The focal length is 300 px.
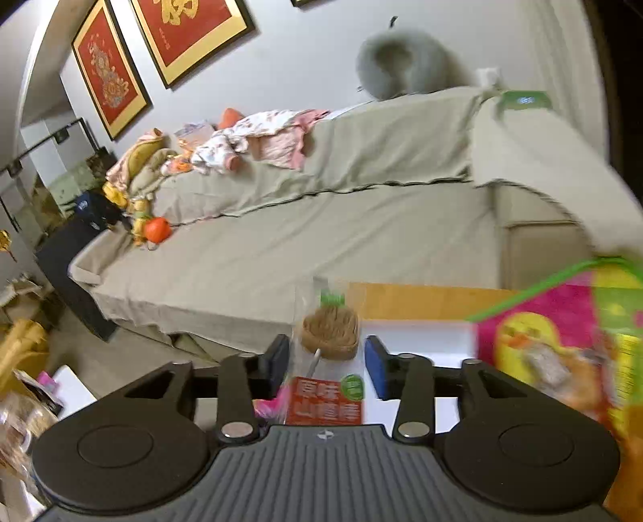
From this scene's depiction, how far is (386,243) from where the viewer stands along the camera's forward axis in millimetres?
728

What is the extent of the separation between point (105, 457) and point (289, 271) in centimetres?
76.0

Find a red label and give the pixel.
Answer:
[323,403]

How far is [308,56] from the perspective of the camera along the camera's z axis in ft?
3.295

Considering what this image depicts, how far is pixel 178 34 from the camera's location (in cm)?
105.7

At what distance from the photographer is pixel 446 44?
788 mm

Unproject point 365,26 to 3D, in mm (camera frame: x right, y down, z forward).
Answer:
(147, -928, 844)

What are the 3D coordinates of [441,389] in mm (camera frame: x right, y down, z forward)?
(35, 36, 83)

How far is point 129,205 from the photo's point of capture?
1.698 m

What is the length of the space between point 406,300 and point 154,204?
175.3 cm

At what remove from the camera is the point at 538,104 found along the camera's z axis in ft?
2.032

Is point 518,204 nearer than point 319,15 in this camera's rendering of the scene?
Yes

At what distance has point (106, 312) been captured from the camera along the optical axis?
1.572 metres

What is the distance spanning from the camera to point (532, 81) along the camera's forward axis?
734 mm

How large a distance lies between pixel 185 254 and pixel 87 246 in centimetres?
109.0

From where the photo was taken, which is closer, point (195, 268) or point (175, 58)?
point (195, 268)

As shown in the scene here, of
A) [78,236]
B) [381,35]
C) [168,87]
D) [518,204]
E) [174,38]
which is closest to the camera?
[518,204]

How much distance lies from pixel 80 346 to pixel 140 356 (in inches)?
43.31
